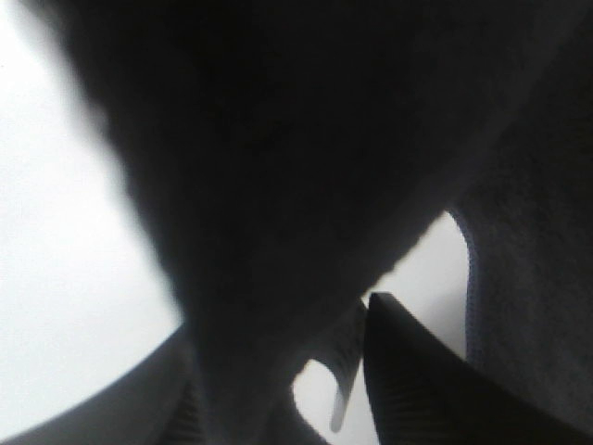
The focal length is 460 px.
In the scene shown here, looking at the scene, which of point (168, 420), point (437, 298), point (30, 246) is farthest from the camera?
point (30, 246)

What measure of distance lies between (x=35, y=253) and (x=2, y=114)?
64mm

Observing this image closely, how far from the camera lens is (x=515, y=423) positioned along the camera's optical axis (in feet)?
0.214

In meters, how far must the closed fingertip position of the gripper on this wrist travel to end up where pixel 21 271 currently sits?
0.146

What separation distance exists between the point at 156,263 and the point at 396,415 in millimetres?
135

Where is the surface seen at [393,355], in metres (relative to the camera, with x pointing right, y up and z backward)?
(0.019, -0.030, -0.094)

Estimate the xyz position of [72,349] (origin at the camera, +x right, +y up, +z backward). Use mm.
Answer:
(-90, -57, -188)

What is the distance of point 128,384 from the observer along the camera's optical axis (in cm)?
7.6

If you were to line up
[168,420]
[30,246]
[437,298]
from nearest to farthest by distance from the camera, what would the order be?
[168,420] → [437,298] → [30,246]

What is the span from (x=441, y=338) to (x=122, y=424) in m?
0.138

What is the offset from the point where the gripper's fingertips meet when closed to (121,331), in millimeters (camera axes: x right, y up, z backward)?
(-71, -19, -69)

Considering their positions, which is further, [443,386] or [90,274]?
[90,274]

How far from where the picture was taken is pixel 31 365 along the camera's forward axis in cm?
18.7

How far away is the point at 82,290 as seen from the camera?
19.8 cm

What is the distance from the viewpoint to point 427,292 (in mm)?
184

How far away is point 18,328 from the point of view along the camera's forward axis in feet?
0.635

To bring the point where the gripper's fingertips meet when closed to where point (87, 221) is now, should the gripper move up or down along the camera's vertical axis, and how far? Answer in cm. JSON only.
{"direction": "up", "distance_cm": 2.5}

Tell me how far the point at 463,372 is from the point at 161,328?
0.137 m

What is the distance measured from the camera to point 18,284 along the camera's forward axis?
0.662 feet

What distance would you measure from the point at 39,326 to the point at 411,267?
6.10 inches

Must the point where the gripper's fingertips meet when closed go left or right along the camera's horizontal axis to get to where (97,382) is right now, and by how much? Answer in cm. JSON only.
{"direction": "left", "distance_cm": 7.7}

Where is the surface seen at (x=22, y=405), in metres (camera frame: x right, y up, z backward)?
(-0.106, -0.077, -0.181)

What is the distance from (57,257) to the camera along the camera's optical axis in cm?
20.5

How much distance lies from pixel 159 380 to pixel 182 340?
15 millimetres

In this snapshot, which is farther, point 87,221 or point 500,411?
point 87,221

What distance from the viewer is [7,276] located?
204 mm

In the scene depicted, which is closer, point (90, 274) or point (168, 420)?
point (168, 420)
